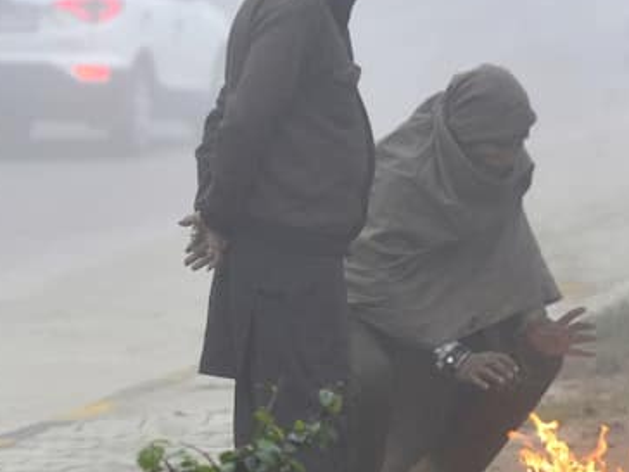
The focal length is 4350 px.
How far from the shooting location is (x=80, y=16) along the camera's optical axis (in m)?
35.2

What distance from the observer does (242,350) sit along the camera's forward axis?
406 inches

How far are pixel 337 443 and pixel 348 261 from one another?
177cm

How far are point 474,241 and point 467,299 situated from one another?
7.8 inches

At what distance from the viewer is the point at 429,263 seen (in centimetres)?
1204

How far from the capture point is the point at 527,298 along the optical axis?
12.2 m

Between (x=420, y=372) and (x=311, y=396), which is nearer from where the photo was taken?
(x=311, y=396)

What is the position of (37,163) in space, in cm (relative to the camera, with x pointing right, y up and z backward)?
(-230, 60, -3613)

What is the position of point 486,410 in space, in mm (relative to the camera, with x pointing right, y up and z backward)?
(484, -491, -12237)

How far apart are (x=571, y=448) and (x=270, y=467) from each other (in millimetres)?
7455

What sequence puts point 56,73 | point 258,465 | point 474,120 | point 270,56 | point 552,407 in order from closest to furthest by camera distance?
point 258,465
point 270,56
point 474,120
point 552,407
point 56,73

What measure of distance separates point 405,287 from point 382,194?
0.32 meters

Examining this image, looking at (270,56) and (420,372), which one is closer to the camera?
(270,56)

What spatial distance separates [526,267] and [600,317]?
7.64m

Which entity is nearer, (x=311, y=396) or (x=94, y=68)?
(x=311, y=396)

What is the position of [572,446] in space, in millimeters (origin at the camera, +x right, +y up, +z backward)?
(866, -707, -14570)

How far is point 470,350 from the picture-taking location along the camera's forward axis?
12.0 meters

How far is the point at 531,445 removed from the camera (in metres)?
14.4

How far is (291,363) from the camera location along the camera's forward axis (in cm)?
1022

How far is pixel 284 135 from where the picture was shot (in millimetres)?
10030

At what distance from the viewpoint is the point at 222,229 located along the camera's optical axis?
402 inches

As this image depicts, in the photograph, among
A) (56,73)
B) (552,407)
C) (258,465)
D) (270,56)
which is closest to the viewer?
(258,465)

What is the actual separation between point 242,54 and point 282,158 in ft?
0.87
